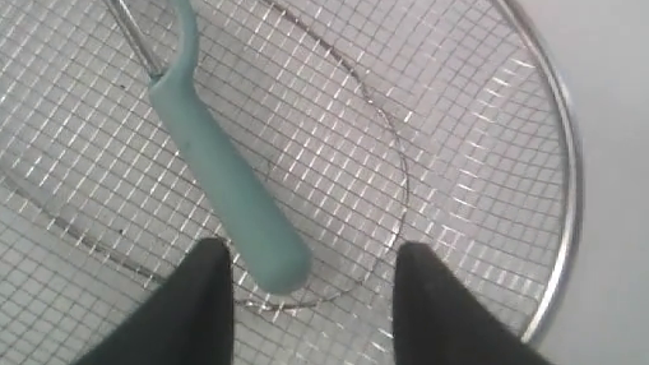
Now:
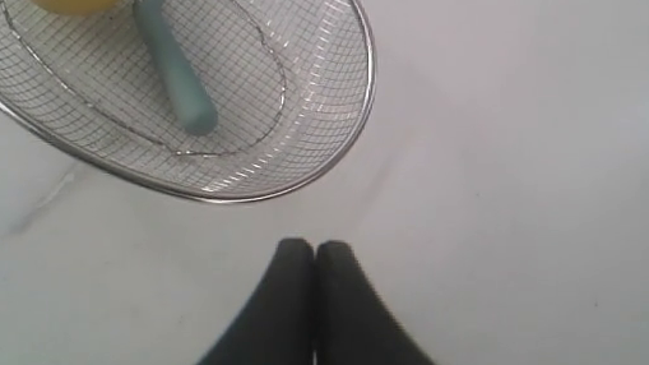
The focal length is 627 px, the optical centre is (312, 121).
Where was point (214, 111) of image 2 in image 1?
[298, 261]
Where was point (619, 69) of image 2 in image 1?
out of view
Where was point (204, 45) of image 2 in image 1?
[269, 118]
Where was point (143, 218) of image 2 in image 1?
out of view
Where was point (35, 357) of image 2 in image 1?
out of view
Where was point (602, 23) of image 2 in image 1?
out of view
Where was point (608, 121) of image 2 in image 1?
out of view
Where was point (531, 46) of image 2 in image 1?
out of view
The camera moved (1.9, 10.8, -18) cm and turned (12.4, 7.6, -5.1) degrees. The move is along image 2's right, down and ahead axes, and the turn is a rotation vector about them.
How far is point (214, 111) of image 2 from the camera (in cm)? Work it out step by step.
Same point in image 1: (298, 261)
Lens distortion: small
With the camera's turn undone = (298, 261) rotated by (-12.4, -7.6, 5.1) degrees = (189, 410)
Parallax in y = 410 − 111 = 299 px
Pixels from centre = 410 − 121 = 289 px
Depth = (focal length × move down − pixels from centre × move ahead) ÷ parallax = (627 × 10.8 − 289 × (-18)) ÷ 299 = (6771.6 − (-5202)) ÷ 299 = 11973.6 ÷ 299 = 40.0 cm
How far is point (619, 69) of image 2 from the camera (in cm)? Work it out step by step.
Same point in image 1: out of view, so can't triangulate
Depth ≈ 54.1 cm
